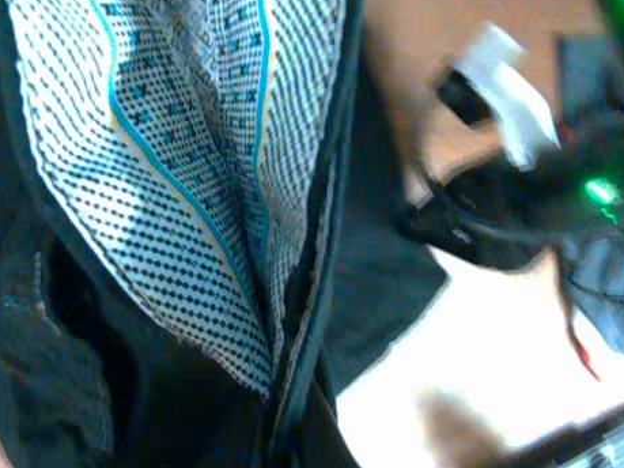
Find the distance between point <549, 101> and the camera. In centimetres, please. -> 42.2 cm
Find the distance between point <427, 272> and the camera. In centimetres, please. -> 37.4 cm
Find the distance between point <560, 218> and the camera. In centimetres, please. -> 25.6 cm
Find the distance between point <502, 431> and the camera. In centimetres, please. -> 44.3 cm
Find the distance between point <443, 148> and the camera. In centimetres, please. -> 36.9 cm
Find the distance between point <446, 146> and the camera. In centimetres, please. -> 37.0 cm
